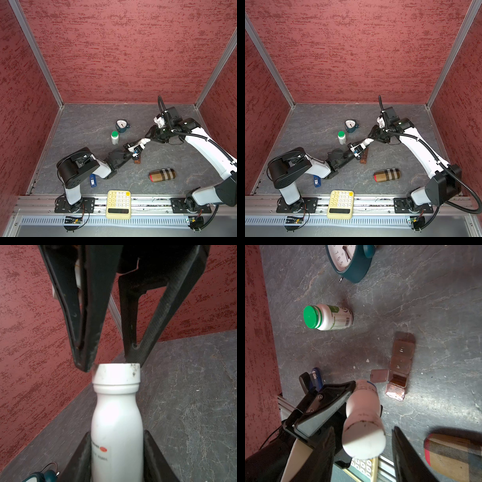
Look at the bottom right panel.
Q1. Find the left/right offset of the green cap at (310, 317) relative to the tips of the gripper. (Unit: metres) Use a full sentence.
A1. Compared with the fingertips, the green cap at (310, 317) sits off to the side by 0.094 m to the left.

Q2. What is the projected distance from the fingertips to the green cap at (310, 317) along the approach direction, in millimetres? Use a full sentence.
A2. The gripper's remaining advance to be level with the green cap at (310, 317) is 203 mm.

